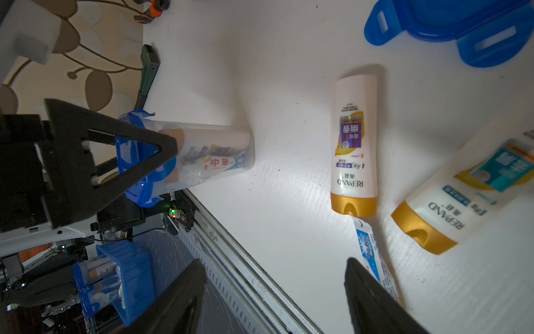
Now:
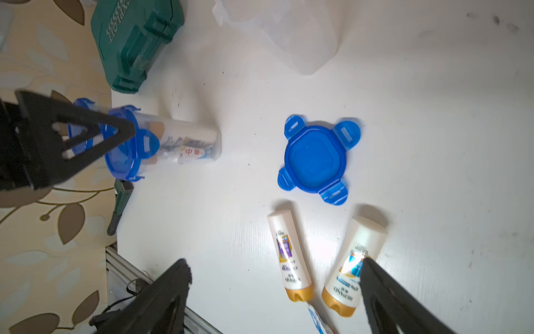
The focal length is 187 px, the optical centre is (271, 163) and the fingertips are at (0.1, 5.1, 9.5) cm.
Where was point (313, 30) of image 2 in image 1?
out of view
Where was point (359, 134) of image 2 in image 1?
out of view
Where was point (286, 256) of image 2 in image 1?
[350, 146]
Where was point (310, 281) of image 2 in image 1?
[377, 193]
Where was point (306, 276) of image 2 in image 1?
[373, 184]
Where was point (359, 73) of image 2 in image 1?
out of view
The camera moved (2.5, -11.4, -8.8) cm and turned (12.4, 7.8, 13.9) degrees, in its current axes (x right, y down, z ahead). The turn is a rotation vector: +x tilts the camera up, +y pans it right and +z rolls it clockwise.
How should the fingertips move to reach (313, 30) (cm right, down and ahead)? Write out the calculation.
Same point in image 1: out of view, so can't triangulate
Depth ≈ 19.2 cm
Right of the camera ≈ 4.4 cm
Down from the camera ≈ -12.7 cm
Offset = (right, down, depth) − fingertips = (4.4, -12.7, 19.2) − (0.1, 5.1, 9.5) = (4.3, -17.8, 9.7) cm
Between the fingers? no
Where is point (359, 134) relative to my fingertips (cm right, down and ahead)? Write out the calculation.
Same point in image 1: out of view, so can't triangulate
Depth ≈ 22.2 cm
Right of the camera ≈ 10.4 cm
Down from the camera ≈ -3.1 cm
Offset = (right, down, depth) − fingertips = (10.4, -3.1, 22.2) − (0.1, 5.1, 9.5) = (10.3, -8.2, 12.7) cm
Between the fingers? no
